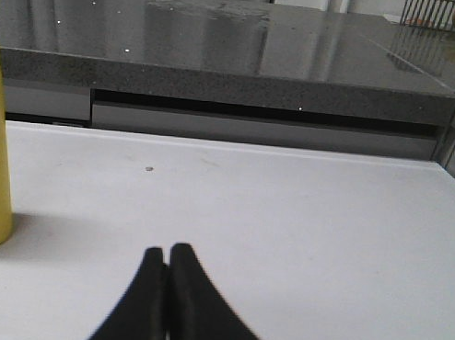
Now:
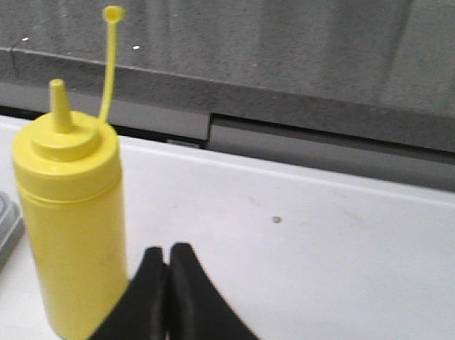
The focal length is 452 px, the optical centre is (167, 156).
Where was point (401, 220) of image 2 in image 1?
[249, 166]
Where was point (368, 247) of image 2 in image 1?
[224, 183]
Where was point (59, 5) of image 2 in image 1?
out of view
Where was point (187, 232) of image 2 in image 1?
[70, 180]
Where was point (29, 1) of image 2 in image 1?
out of view
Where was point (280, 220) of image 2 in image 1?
[152, 169]
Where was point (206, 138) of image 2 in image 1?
[89, 118]
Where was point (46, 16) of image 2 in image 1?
out of view
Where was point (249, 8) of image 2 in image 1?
[124, 21]
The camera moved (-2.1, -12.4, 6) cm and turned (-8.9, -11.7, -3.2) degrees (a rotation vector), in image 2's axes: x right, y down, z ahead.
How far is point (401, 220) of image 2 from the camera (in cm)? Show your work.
In image 1: (249, 166)
Lens distortion: small
Without the rotation = (249, 166) rotated by (8.9, 11.7, 3.2) degrees = (352, 101)
Shift in y = 101 - 220 = -119 px
Pixels from centre = 101 - 156 = -55 px
Depth = (focal length * move down - pixels from centre * move ahead) / shift = (452 * (-12.4) - (-55) * 6) / (-119) = (-5604.8 - (-330)) / (-119) = -5274.8 / (-119) = 44.3 cm
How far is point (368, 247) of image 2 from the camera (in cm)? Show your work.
In image 1: (224, 183)
Lens distortion: small
Without the rotation = (224, 183) rotated by (8.9, 11.7, 3.2) degrees = (322, 118)
Shift in y = 118 - 247 = -129 px
Pixels from centre = 118 - 156 = -38 px
Depth = (focal length * move down - pixels from centre * move ahead) / shift = (452 * (-12.4) - (-38) * 6) / (-129) = (-5604.8 - (-228)) / (-129) = -5376.8 / (-129) = 41.7 cm
